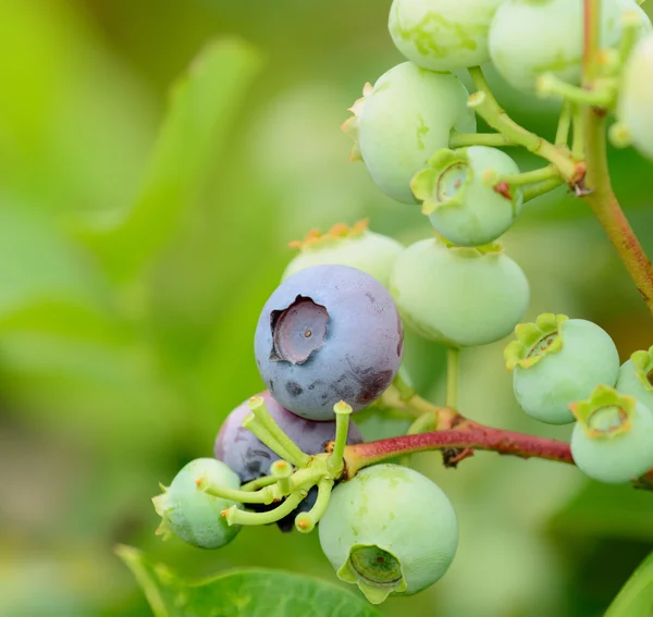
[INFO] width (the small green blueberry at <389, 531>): 0.5 in.
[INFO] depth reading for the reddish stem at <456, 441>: 5.7 in.
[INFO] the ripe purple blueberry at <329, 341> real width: 0.6 in.
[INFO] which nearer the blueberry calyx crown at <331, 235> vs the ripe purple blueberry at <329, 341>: The ripe purple blueberry.
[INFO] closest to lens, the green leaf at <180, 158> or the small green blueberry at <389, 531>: The small green blueberry.
